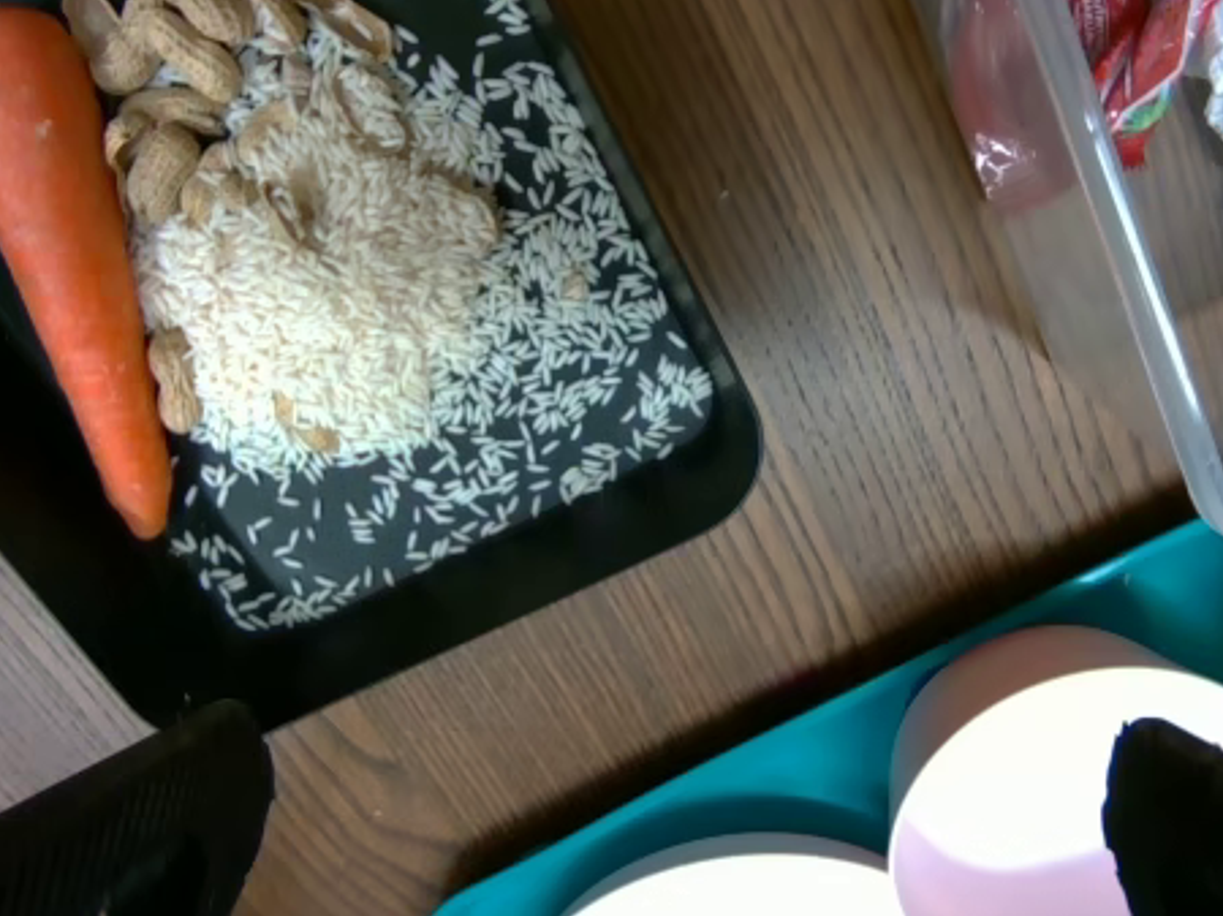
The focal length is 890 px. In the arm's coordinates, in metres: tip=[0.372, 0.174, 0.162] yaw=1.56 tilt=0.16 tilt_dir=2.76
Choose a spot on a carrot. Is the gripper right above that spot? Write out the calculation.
Carrot: at (14, 72)
Where the gripper would land: (654, 383)
Error right in the picture: about -0.144 m
Error up in the picture: about 0.078 m
Picture right, in the arm's axes = (cos(yaw), sin(yaw)) = (cos(1.56), sin(1.56)) = (0.011, 1.000)
Picture up, in the arm's axes = (-sin(yaw), cos(yaw)) = (-1.000, 0.011)
Move = error right * picture right + error up * picture up = -0.144 * (0.011, 1.000) + 0.078 * (-1.000, 0.011) = (-0.080, -0.143) m
Target = tip + move = (0.372, 0.174) + (-0.080, -0.143) = (0.292, 0.031) m
Distance to move = sqrt((-0.080)^2 + (-0.143)^2) = 0.164 m
Lined up (within 0.02 m)? 0.164 >= 0.02, so no
